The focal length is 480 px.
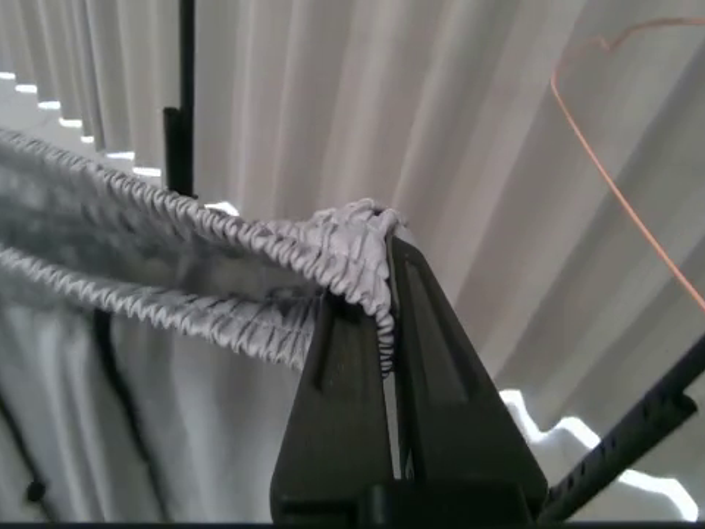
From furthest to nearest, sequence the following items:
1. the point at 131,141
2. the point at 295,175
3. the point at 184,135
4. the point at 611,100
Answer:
the point at 131,141
the point at 295,175
the point at 611,100
the point at 184,135

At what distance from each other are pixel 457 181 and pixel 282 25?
633mm

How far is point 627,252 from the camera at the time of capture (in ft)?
3.364

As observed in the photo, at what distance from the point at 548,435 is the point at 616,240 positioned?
58.4cm

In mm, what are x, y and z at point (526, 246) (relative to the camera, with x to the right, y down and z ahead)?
(420, -44, 1157)

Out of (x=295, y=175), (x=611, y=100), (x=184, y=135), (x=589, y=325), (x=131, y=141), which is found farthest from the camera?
(x=131, y=141)

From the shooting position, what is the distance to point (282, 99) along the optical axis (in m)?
1.364

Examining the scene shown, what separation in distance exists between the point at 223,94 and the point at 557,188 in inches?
41.71

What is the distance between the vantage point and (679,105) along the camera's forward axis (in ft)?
2.858

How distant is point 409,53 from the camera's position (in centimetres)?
111.6

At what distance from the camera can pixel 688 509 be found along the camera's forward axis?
1198mm

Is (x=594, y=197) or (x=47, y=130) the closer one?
(x=594, y=197)

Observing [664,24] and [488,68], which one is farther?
[488,68]

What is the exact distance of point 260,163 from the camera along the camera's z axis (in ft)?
5.120

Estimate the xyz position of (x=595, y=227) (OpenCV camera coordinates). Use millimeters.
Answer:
(525, -81, 1036)

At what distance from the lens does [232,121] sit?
5.121 feet

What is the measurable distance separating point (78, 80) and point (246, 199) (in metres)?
0.907

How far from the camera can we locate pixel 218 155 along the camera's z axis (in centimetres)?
166.4

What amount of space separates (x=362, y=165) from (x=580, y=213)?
0.575 metres

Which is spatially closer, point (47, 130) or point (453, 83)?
point (453, 83)

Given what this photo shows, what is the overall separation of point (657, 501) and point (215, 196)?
163.8 centimetres

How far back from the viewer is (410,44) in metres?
1.105

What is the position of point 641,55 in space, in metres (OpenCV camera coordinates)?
(0.525, -0.381, 0.870)
